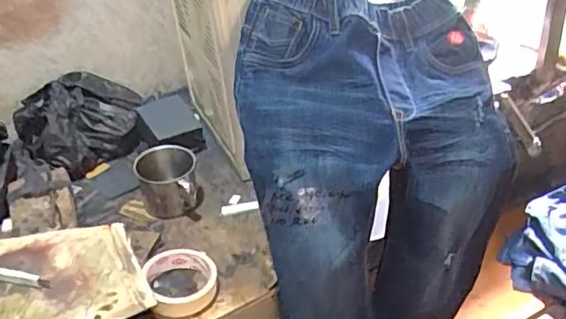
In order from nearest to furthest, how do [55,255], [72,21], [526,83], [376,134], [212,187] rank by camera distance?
[376,134] → [55,255] → [212,187] → [72,21] → [526,83]

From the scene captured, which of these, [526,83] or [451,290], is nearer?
[451,290]

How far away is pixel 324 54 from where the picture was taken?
26.40 inches

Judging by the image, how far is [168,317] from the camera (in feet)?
2.215

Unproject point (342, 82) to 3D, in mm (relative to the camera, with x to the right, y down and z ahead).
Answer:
(69, -90, 651)

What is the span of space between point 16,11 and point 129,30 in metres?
0.194

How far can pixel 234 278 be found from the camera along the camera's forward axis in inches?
28.80

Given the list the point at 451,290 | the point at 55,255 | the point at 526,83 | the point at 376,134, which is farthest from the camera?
the point at 526,83

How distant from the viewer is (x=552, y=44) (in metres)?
1.781

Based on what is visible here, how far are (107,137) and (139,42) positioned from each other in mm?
279

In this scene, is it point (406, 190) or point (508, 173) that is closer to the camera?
point (406, 190)

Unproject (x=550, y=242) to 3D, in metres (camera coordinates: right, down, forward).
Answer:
(0.803, 0.249, 1.651)

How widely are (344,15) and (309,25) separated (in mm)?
45

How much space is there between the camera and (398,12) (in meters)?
0.732

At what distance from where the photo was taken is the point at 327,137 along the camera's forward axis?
2.081ft

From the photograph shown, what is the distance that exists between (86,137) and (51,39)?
24.2 cm

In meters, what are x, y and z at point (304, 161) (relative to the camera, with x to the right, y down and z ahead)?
(0.026, 0.002, 0.643)

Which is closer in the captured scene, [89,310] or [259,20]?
[89,310]

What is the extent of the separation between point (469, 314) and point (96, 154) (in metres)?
1.231

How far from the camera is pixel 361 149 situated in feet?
2.040

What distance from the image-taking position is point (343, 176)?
0.630m

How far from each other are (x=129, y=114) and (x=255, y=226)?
0.992 ft

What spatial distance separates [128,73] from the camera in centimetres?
115.3
